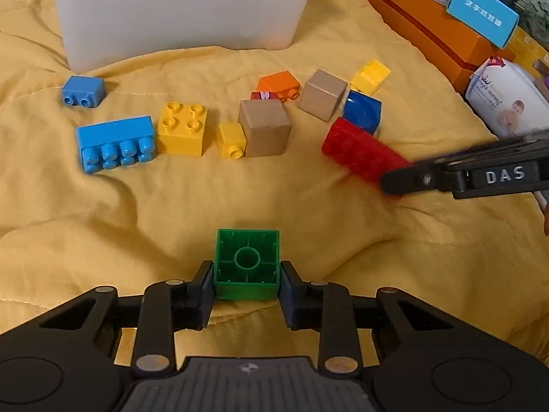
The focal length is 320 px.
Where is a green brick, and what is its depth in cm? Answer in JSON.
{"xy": [247, 264], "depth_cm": 14.4}
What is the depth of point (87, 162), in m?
0.166
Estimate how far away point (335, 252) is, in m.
0.168
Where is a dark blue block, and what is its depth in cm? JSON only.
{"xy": [363, 109], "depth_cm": 23.7}
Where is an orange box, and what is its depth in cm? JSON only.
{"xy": [425, 29], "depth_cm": 35.7}
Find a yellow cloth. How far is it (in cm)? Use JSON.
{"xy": [32, 214], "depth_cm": 15.0}
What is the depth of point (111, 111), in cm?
20.7
